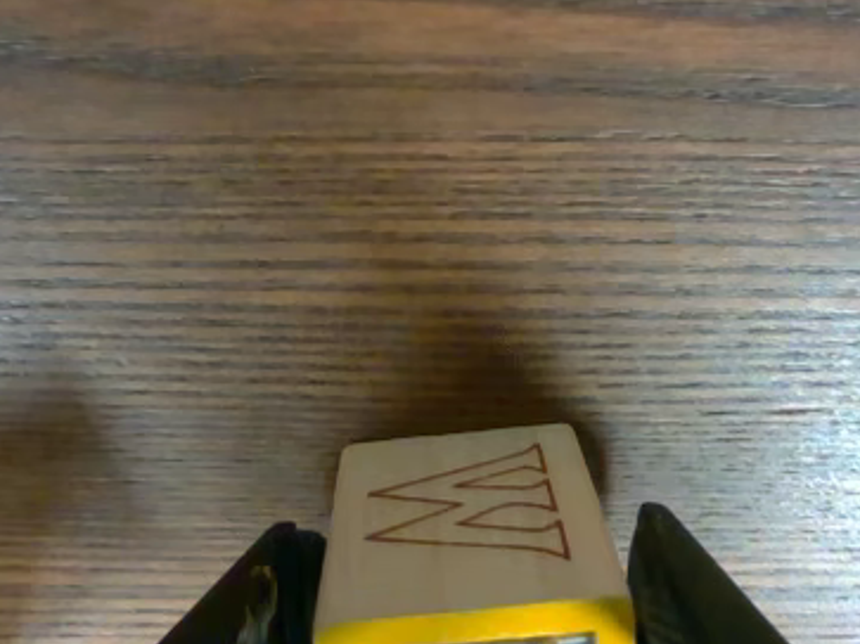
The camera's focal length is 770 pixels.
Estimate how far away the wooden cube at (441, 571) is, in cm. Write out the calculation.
Actual span ≈ 3.0 cm
Endpoints: (323, 571), (621, 571)
Apparent span = 621 - 323 = 298 px
Distance = focal length × actual span / apparent span = 770 × 3.0 / 298 = 7.8 cm
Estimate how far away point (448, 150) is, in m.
0.086
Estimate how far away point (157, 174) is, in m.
0.086
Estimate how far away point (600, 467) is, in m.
0.102
